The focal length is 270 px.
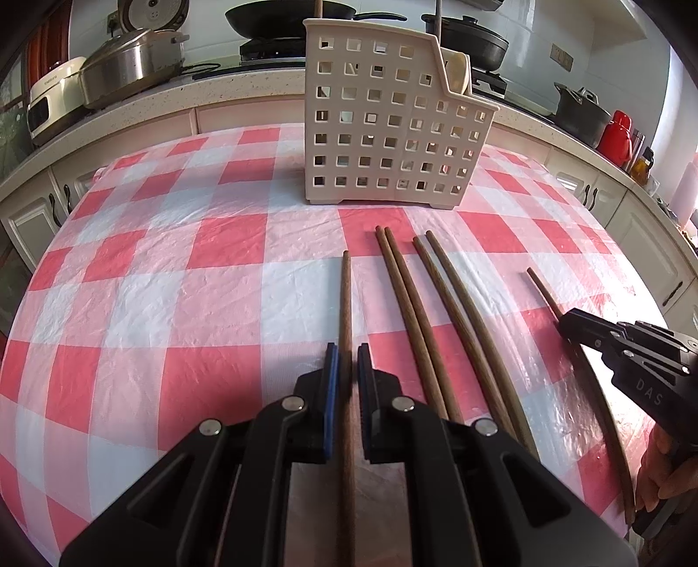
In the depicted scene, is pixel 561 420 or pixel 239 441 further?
pixel 561 420

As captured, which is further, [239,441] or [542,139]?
[542,139]

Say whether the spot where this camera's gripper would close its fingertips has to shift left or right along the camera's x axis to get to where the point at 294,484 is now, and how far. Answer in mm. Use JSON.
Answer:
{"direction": "left", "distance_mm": 23}

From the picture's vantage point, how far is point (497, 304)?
164mm

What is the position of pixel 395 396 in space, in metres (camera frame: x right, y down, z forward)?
(0.016, 0.036, 0.084)

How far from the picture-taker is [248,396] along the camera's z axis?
0.375ft

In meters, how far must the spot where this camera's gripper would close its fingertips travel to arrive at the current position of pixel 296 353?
0.026

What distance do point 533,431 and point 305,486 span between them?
0.122m

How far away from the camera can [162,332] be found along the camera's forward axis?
0.128 m

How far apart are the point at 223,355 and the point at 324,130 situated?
156 mm

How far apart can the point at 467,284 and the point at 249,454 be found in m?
0.165

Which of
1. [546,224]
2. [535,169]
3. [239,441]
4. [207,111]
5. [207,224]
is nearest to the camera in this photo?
[239,441]

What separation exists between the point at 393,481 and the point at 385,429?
0.051 m

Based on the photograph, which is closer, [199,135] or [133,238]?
[133,238]

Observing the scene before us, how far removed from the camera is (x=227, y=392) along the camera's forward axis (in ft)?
0.374

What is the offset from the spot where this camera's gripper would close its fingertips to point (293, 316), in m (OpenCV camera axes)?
(-0.029, -0.018, 0.015)

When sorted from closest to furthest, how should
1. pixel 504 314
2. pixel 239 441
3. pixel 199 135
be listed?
pixel 239 441, pixel 504 314, pixel 199 135

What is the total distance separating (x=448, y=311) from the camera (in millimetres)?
156

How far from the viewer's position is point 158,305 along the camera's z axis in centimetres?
13.9

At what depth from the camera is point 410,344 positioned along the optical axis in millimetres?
141

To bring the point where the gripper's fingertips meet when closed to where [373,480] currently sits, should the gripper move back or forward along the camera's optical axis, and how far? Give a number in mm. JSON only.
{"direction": "back", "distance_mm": 36}

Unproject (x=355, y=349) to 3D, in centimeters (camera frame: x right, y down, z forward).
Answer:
(0.4, 3.2, 13.6)

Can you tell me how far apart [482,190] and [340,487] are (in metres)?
0.315

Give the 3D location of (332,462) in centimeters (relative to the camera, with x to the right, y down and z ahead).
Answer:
(-0.7, 7.6, 9.9)

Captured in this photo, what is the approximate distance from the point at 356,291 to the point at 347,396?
0.065 meters

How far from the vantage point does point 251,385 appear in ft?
0.387

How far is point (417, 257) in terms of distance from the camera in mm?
185
